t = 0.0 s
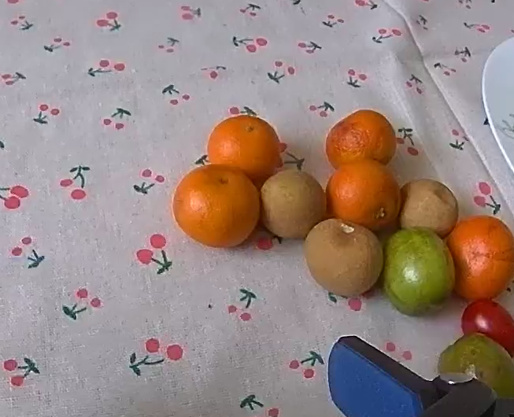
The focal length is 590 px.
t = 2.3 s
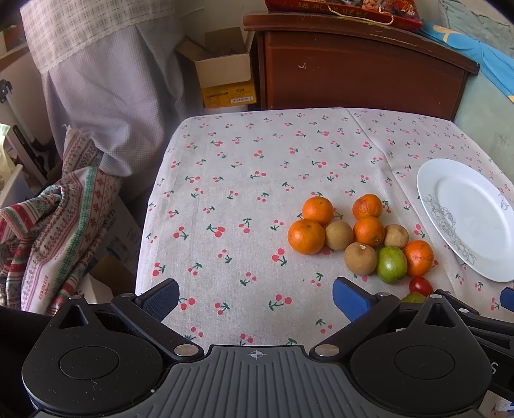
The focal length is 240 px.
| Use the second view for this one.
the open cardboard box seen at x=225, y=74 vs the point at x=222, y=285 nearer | the point at x=222, y=285 |
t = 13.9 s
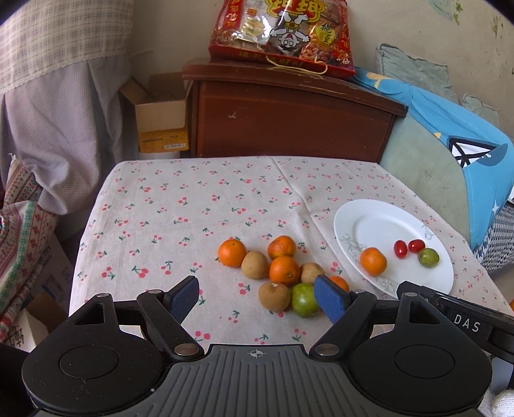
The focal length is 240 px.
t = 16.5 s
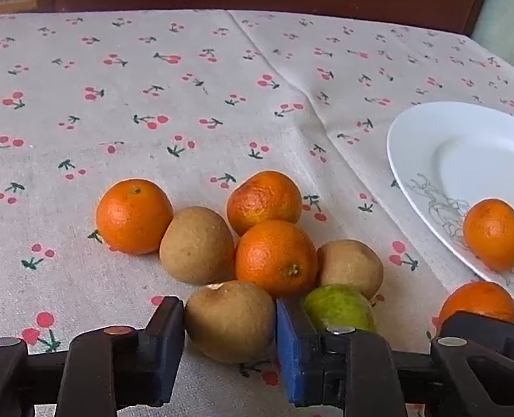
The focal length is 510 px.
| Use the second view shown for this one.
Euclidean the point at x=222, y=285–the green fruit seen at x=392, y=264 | 14.2 centimetres |
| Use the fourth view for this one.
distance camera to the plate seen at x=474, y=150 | 30.9 centimetres |
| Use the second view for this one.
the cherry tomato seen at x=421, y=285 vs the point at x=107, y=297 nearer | the cherry tomato seen at x=421, y=285 |
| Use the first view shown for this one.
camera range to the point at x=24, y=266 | 20.5 centimetres |
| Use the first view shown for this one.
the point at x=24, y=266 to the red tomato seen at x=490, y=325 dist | 17.6 centimetres |
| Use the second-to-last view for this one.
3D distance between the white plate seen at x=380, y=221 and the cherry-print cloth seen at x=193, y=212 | 27.3 centimetres |
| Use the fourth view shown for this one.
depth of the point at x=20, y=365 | 8.4 centimetres |
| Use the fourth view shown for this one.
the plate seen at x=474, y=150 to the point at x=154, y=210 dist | 22.0 centimetres |
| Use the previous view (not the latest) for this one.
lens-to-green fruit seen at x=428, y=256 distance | 26.1 centimetres |
